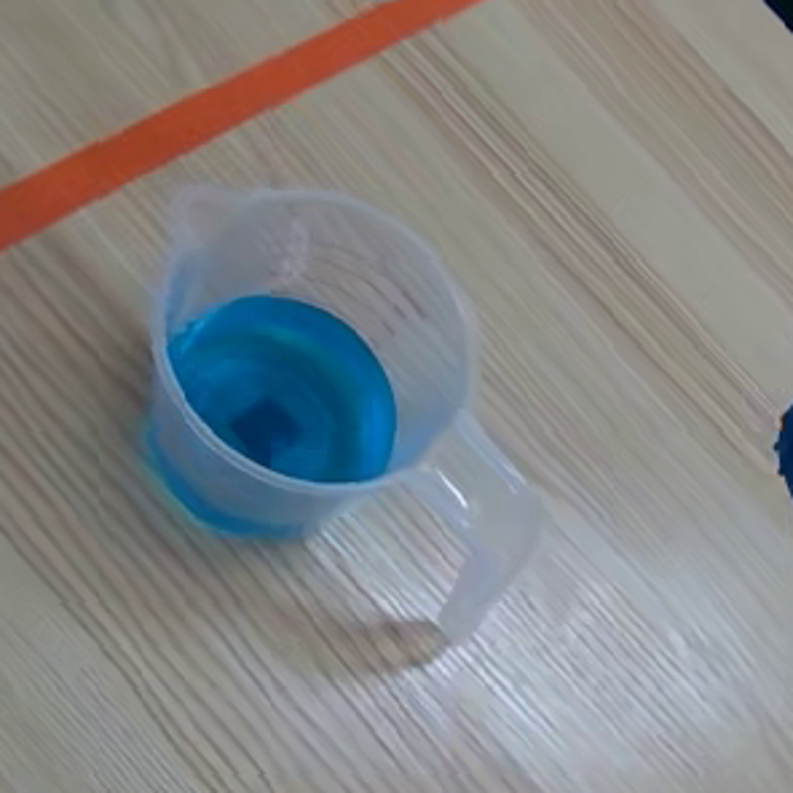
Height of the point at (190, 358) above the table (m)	0.025
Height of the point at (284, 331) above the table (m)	0.029
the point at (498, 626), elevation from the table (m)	0.000
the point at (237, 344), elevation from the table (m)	0.024
